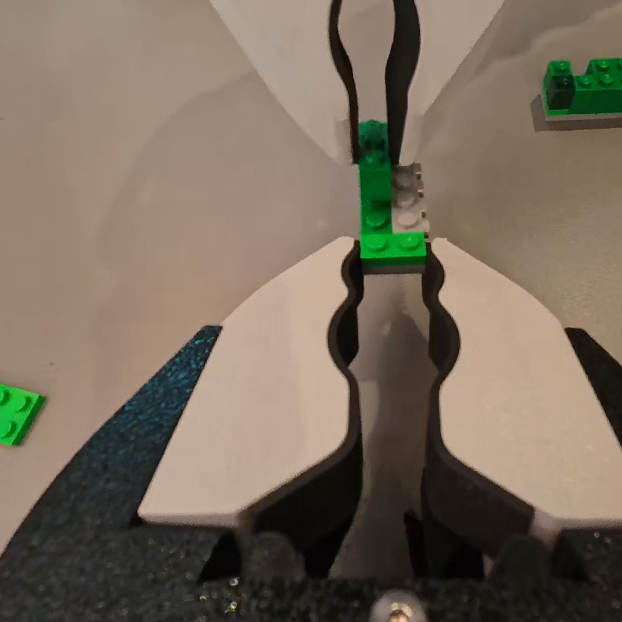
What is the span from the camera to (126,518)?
69 millimetres

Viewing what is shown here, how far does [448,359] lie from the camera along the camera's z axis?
0.313 ft

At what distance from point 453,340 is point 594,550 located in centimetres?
4.3

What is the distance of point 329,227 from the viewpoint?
184mm

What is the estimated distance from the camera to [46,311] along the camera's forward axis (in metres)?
0.20

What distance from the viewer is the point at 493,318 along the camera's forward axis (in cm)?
9.3

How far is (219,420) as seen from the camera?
8.0 centimetres

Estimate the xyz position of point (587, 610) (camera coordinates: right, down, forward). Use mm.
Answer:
(29, 30, 48)

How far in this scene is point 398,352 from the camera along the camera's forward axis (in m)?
0.16

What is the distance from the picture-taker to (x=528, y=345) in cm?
8.6

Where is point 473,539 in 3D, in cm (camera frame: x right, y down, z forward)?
(2.6, 3.4, 7.3)

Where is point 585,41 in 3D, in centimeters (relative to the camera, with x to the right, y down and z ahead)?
(12.5, -12.2, 19.5)

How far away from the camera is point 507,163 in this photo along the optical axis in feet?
0.59
